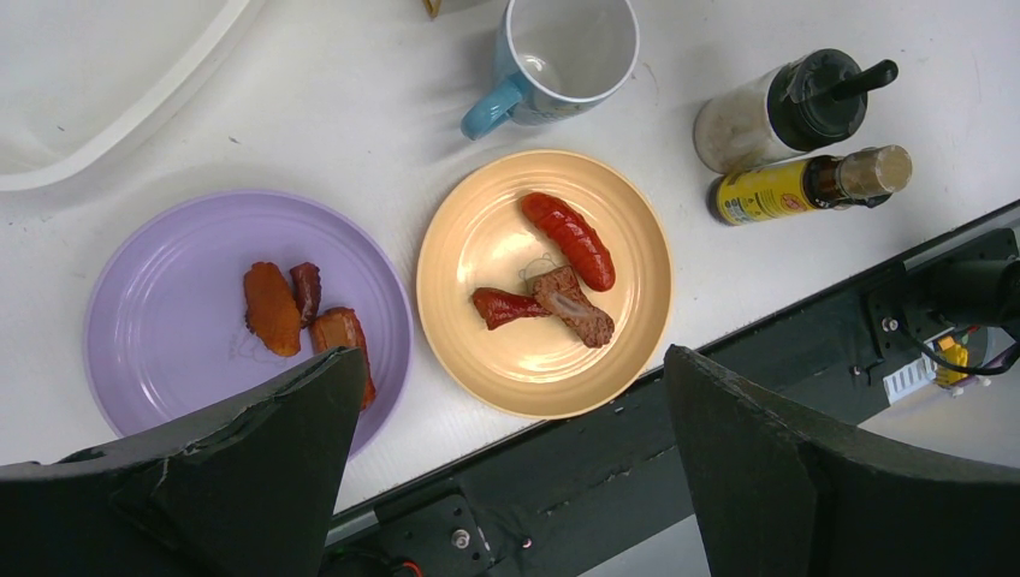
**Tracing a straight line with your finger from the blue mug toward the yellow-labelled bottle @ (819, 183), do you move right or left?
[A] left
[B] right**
B

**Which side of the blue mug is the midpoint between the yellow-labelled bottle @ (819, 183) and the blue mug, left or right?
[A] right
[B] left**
A

